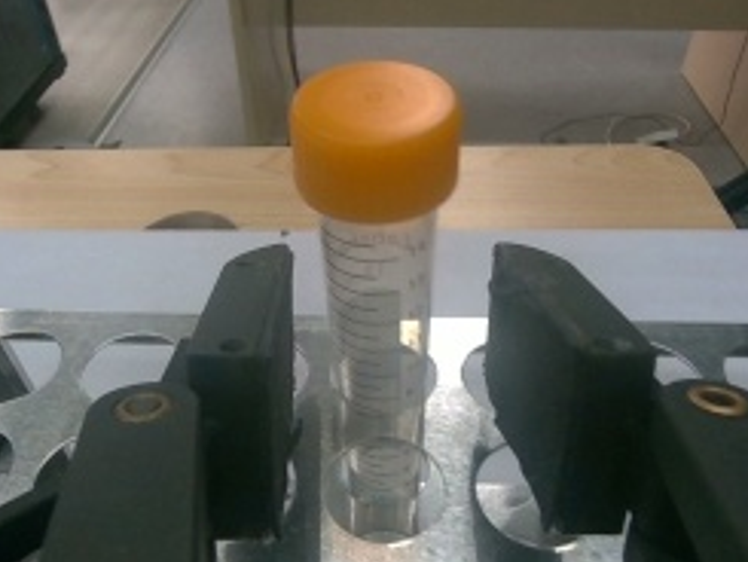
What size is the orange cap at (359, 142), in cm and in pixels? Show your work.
Real span ≈ 2.0 cm
Opposite edges: (291, 142), (459, 142)
Span in pixels = 459 - 291 = 168 px
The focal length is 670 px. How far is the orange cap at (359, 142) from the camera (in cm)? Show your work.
Distance = focal length · real span / span in pixels = 670 · 2.0 / 168 = 8.0 cm
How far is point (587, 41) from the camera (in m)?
2.079
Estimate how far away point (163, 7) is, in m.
2.416
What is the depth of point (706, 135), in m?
1.645
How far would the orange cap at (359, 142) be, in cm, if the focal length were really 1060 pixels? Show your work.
Distance = focal length · real span / span in pixels = 1060 · 2.0 / 168 = 12.6 cm
